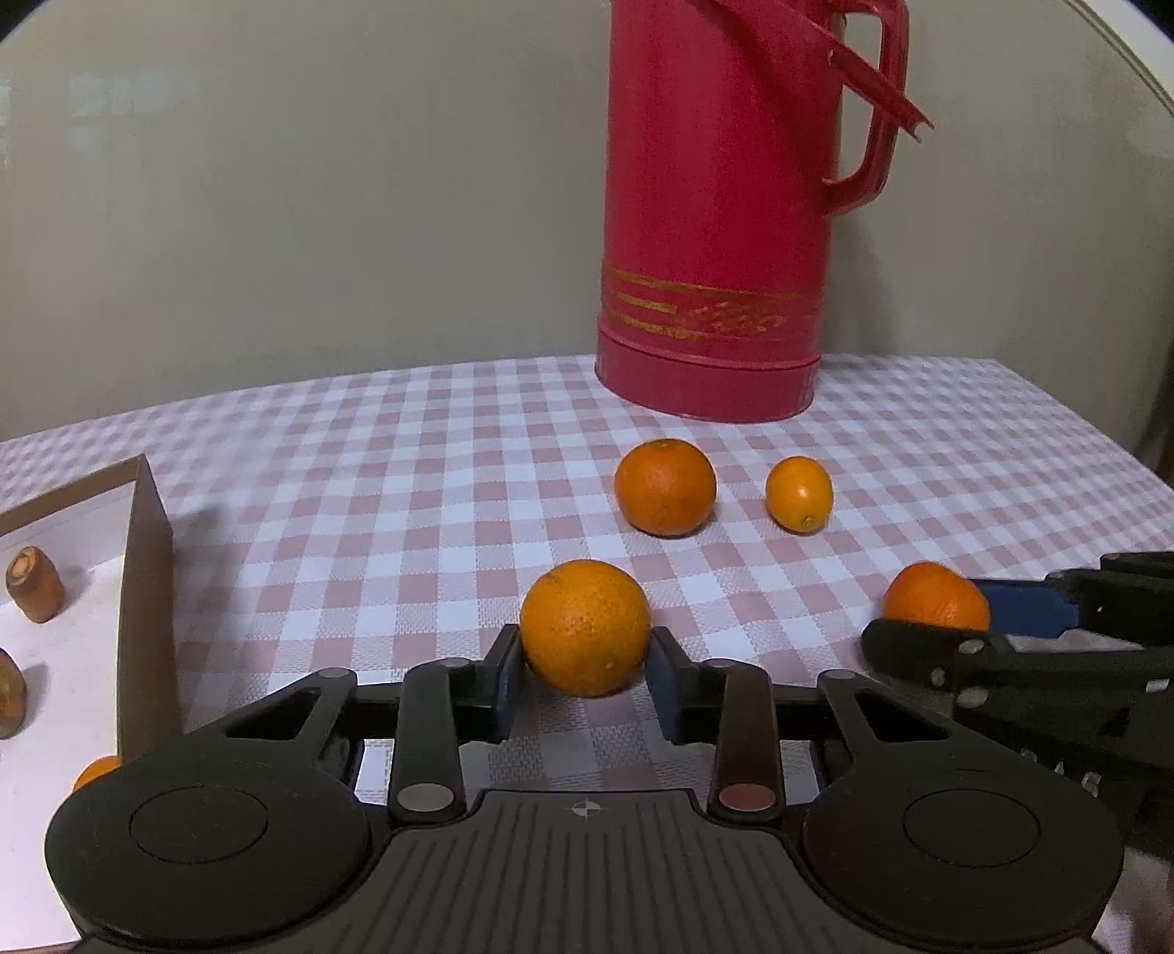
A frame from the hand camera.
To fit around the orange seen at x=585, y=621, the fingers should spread 1.4in.
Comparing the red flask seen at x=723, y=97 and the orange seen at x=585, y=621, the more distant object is the red flask.
